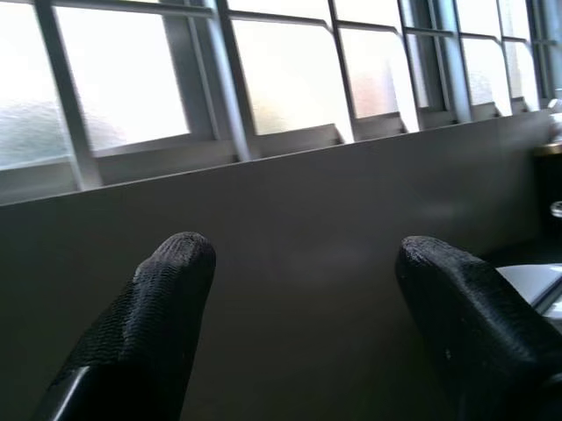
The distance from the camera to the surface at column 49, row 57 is 14.7 in.
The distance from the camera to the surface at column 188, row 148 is 17.4 in.
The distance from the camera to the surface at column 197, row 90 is 18.5 in.
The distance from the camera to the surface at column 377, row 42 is 27.2 in.
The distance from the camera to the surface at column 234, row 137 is 19.0 in.
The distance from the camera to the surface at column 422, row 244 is 3.6 in.
